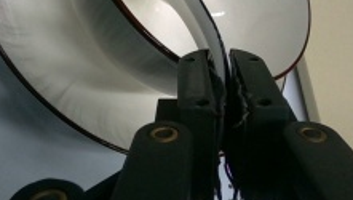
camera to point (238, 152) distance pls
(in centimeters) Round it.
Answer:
9
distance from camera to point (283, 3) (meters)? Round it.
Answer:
0.17
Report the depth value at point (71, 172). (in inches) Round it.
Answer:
6
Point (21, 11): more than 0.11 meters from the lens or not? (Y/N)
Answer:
Y
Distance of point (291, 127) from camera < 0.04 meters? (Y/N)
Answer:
N
